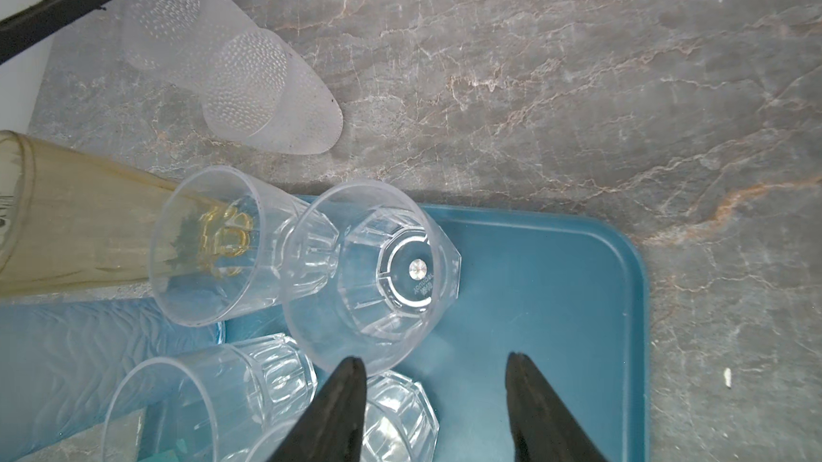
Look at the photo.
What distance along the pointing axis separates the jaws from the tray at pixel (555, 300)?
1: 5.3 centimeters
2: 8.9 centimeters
2
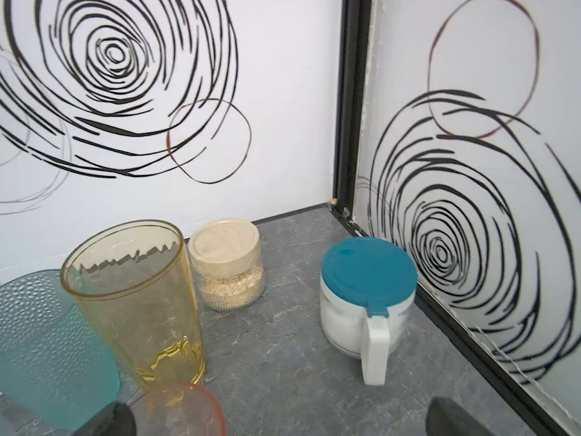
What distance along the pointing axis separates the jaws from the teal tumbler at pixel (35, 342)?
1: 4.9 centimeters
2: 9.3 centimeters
2
